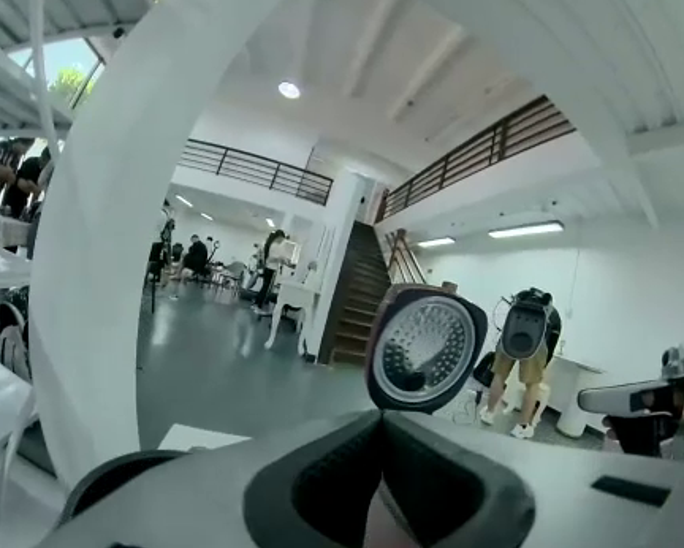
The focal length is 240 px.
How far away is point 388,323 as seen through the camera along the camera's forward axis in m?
0.408

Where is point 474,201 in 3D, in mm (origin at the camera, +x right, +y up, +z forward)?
(1719, 994, 2814)

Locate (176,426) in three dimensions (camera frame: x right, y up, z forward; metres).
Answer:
(-0.419, -0.359, 0.467)

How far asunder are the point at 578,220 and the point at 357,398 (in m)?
3.543

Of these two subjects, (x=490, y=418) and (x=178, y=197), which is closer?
(x=490, y=418)

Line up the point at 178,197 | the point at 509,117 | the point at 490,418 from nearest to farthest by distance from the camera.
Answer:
the point at 490,418 → the point at 509,117 → the point at 178,197

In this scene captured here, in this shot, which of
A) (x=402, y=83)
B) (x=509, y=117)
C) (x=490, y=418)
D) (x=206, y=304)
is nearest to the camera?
(x=490, y=418)

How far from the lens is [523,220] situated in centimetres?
282.8

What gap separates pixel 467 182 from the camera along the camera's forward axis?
9.748 ft

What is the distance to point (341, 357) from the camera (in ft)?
8.757

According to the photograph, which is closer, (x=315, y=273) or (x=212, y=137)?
(x=315, y=273)

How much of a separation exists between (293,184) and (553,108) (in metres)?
5.427

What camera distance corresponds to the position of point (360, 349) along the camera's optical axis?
2849mm

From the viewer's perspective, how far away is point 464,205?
9.900ft

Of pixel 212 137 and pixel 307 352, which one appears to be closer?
pixel 307 352

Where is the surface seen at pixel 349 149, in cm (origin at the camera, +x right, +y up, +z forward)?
(12.4, 325.8, 593.8)

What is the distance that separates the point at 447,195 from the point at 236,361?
3.588 m

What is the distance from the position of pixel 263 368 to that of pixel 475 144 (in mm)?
4172

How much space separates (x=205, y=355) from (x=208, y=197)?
459.6 cm

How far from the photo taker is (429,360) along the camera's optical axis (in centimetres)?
44.8

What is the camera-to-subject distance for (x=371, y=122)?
5631 millimetres

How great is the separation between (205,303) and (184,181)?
11.065 ft

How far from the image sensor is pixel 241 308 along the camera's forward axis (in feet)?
13.166
